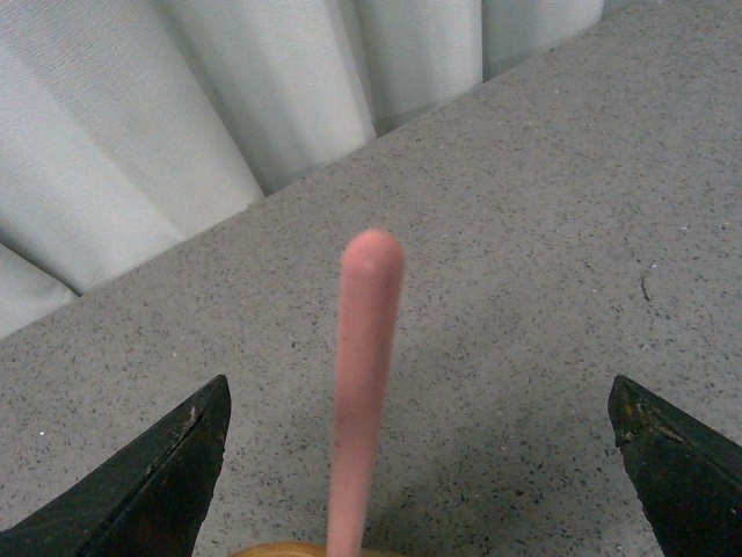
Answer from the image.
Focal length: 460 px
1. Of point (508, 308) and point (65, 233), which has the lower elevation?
It's point (508, 308).
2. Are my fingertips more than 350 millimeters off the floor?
No
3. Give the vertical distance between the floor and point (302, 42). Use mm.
It's 90 millimeters up.
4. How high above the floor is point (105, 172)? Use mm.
It's 80 millimeters up.
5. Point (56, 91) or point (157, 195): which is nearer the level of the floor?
Point (157, 195) is lower.
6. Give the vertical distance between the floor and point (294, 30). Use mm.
Its height is 99 millimeters.
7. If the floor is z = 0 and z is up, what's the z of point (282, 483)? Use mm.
Its height is 0 millimeters.
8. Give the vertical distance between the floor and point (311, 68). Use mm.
It's 70 millimeters up.
